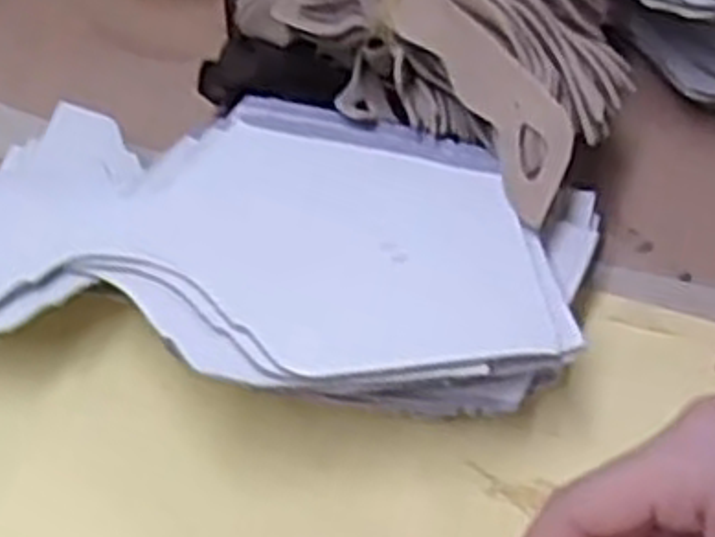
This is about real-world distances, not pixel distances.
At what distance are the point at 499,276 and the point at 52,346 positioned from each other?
0.152m

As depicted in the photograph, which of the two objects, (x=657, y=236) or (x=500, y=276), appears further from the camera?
(x=657, y=236)

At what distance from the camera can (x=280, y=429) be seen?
0.381 metres

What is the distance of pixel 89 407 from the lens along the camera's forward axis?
0.385 m

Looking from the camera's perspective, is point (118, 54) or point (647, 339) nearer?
point (647, 339)

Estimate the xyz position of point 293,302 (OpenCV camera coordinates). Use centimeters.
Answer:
(-1.9, 1.0, 35.3)

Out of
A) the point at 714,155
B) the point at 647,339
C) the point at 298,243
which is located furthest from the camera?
the point at 714,155

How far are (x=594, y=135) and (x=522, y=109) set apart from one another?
0.028 m

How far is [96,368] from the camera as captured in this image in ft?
1.283

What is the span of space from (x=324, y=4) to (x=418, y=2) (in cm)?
3.5

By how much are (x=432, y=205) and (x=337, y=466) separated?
89 mm

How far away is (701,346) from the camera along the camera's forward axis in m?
0.404

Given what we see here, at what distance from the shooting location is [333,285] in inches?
14.10

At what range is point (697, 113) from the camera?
454mm

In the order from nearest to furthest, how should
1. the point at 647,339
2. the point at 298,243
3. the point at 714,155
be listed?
1. the point at 298,243
2. the point at 647,339
3. the point at 714,155

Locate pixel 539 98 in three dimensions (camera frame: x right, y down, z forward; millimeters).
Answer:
(58, -55, 376)

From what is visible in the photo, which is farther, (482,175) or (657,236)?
(657,236)

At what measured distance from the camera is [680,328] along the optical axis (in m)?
0.408

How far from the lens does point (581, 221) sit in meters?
0.400

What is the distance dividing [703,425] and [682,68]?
0.556 ft

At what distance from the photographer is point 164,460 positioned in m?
0.375

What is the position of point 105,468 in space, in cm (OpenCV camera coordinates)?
(-8.0, 6.3, 37.5)

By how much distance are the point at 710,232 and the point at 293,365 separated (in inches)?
7.03
